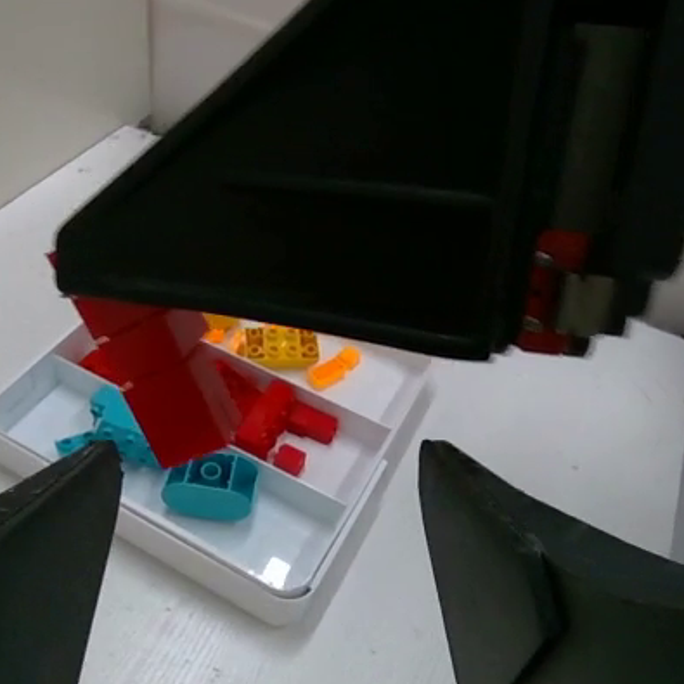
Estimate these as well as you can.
Of the two objects the teal lego located at <210, 487> and the small red lego located at <288, 458>, the closer one to the fingertips is the teal lego.
Relative to the teal lego located at <210, 487>, the white tray located at <269, 561> is, in the camera's directions, 3.9 cm right, 5.4 cm down and 1.5 cm forward.
